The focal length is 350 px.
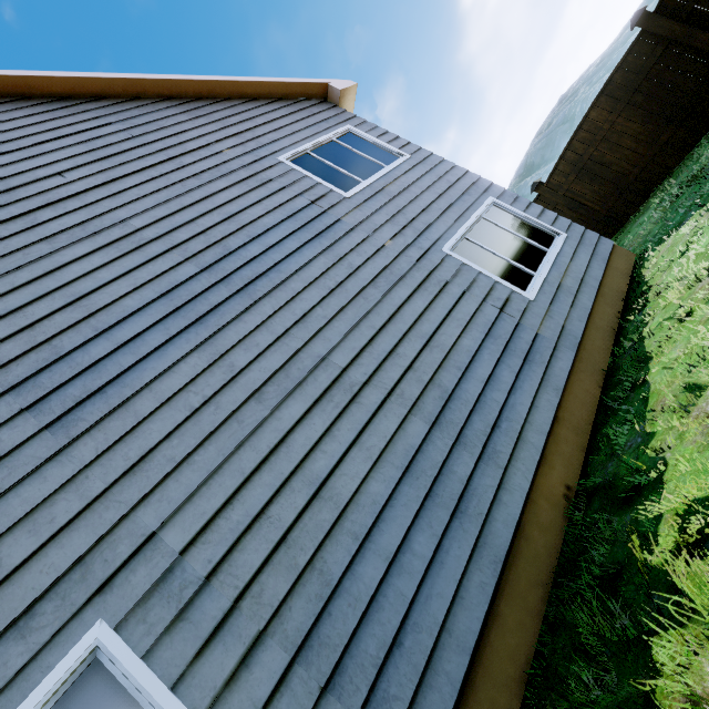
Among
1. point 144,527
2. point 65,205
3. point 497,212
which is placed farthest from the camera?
point 497,212

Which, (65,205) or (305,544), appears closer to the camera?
(305,544)

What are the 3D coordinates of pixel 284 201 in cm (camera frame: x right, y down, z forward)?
(-99, -215, 498)

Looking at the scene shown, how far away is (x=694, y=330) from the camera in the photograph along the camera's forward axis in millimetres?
3209

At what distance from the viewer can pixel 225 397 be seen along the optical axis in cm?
318

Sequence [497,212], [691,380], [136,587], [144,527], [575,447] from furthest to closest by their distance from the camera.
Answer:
[497,212]
[575,447]
[691,380]
[144,527]
[136,587]

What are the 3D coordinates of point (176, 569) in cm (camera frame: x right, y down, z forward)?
(-121, 147, 241)

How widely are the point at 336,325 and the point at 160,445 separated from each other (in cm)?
200

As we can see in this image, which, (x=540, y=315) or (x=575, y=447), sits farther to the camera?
(x=540, y=315)

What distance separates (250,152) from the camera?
5.58 m

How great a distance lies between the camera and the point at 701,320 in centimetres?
320

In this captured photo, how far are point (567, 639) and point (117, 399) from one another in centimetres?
381

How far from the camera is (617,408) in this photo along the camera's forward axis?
3.59 meters

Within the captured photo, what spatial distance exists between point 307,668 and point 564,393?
136 inches

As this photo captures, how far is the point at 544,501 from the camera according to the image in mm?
3150

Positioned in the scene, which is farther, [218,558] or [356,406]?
[356,406]

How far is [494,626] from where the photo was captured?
2.55 meters

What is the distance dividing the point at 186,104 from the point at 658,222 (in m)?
8.28

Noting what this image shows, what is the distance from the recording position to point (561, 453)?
3455mm

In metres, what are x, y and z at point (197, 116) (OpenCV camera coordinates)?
(-2.61, -3.96, 5.90)

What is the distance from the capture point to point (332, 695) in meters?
2.19

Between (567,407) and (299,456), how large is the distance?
9.44ft

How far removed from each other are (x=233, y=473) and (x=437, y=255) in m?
3.74
